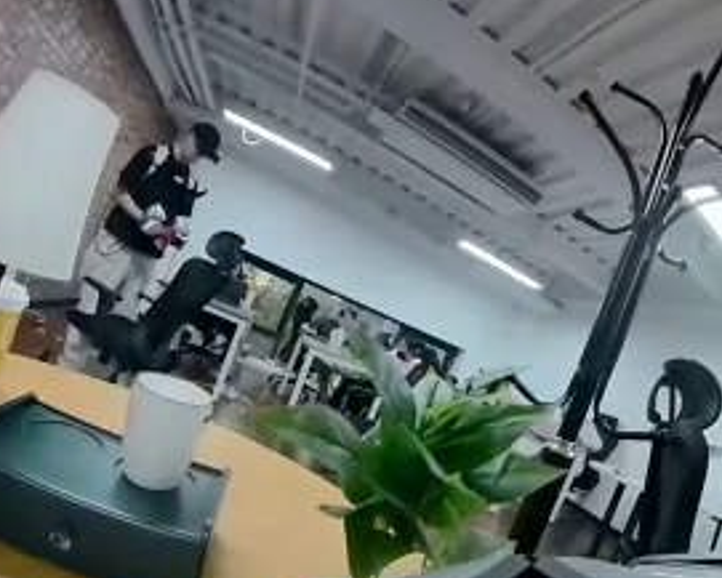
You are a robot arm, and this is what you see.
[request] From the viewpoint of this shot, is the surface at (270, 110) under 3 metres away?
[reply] No
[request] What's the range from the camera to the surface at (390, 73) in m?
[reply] 3.25 metres
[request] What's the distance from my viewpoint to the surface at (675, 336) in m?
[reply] 3.24 metres
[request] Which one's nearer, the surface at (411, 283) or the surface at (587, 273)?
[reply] The surface at (587, 273)
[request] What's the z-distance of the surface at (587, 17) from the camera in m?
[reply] 1.77 metres
